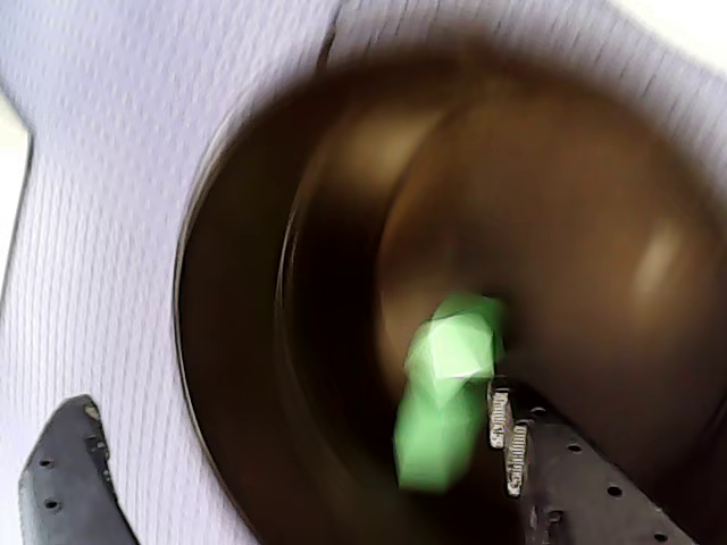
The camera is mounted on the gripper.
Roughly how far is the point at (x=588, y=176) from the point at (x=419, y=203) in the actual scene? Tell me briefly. Measured point to point, the point at (x=588, y=176) and the point at (x=419, y=203) are 5.4 cm apart.
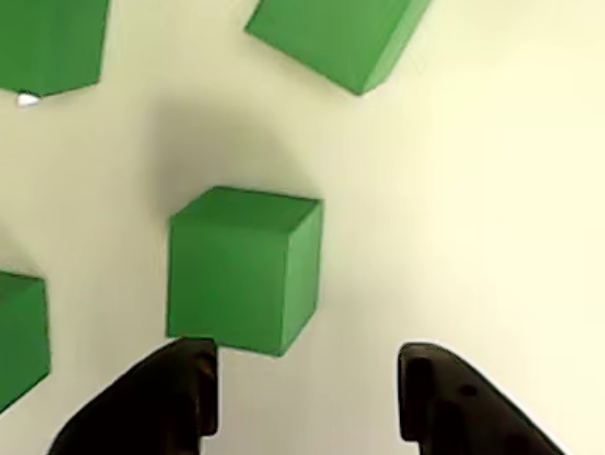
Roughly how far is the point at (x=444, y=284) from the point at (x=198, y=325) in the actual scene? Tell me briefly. Measured point to point, the point at (x=444, y=284) and the point at (x=198, y=325) are 4.7 cm apart.
